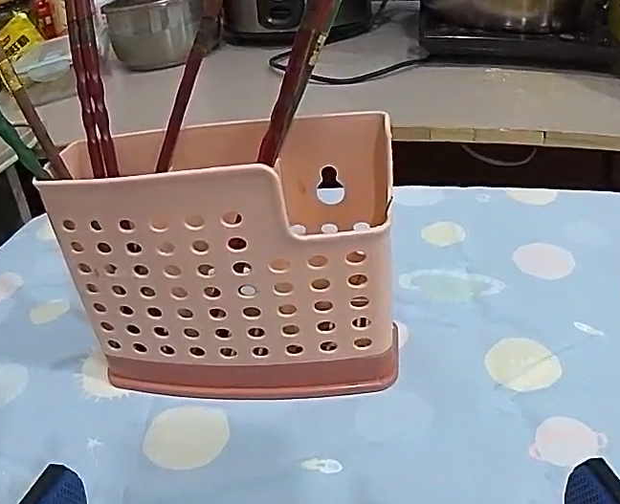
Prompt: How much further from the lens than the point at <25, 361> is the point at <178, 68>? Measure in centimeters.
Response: 46.0 centimeters

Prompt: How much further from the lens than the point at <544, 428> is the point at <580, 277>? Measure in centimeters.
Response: 10.7 centimeters

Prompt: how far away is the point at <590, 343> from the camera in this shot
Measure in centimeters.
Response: 34.5 centimeters

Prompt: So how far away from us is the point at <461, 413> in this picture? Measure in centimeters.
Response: 31.3 centimeters

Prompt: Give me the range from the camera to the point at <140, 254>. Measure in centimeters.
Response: 30.1 centimeters

